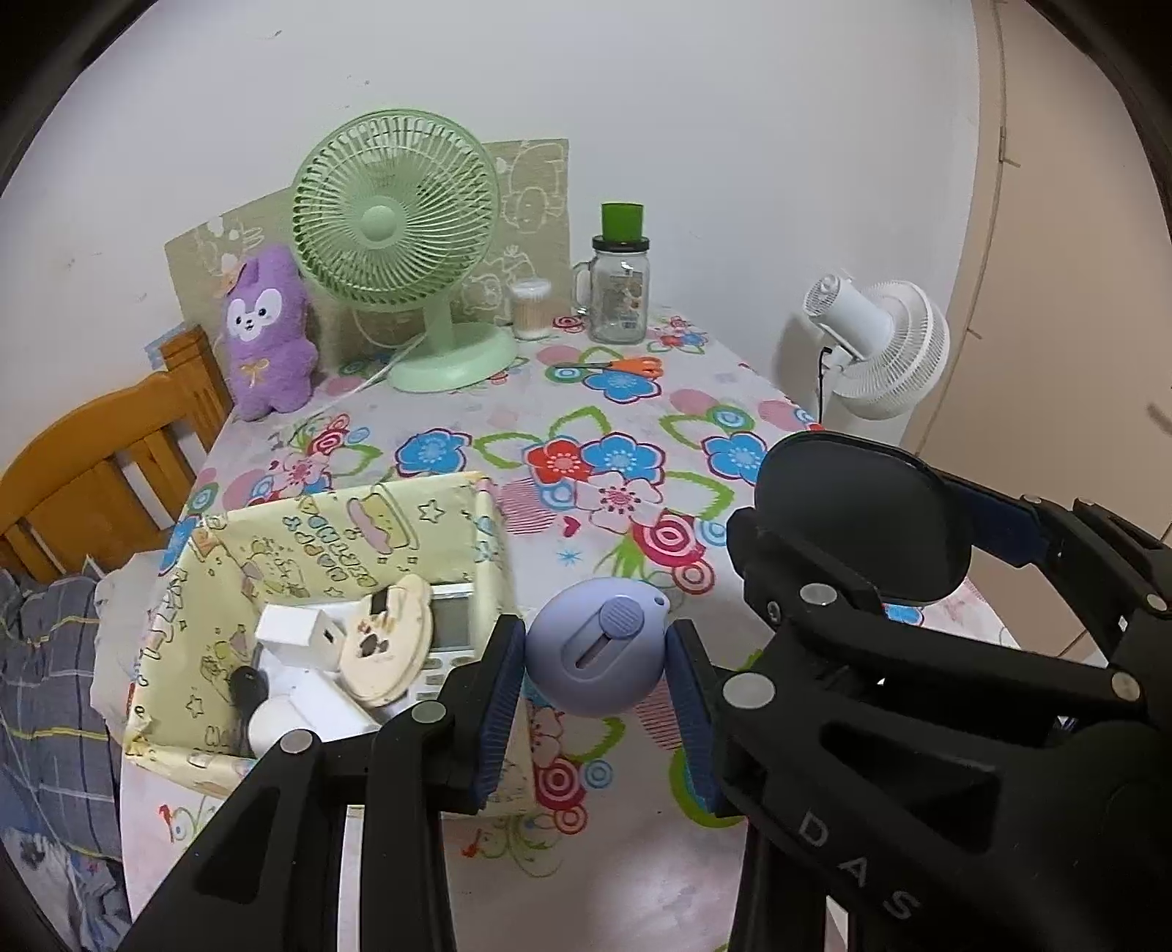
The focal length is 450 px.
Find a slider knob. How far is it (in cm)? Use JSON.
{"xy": [622, 618], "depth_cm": 12.1}
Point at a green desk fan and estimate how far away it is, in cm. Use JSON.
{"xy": [400, 242], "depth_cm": 33.0}
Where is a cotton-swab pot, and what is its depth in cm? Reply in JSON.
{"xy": [532, 308], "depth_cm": 55.9}
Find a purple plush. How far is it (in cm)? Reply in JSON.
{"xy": [266, 334], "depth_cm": 41.8}
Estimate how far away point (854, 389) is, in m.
0.696
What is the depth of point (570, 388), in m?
0.483
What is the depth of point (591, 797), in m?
0.199
